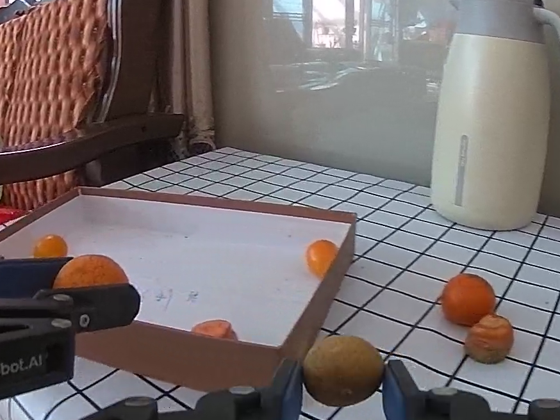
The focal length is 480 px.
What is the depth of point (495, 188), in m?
0.50
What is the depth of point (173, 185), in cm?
64.2
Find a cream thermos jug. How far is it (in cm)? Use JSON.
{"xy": [494, 93], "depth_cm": 46.4}
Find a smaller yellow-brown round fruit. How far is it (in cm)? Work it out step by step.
Position in the image: (341, 365)
Opposite edges: (343, 335), (343, 406)
Apparent size = 406 - 335 = 71 px
True size ≈ 2.1 cm
Distance from the camera = focal length · true size / apparent size = 480 · 2.1 / 71 = 14.2 cm
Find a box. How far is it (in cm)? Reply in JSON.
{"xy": [199, 258], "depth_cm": 44.2}
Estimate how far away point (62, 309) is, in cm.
15.0
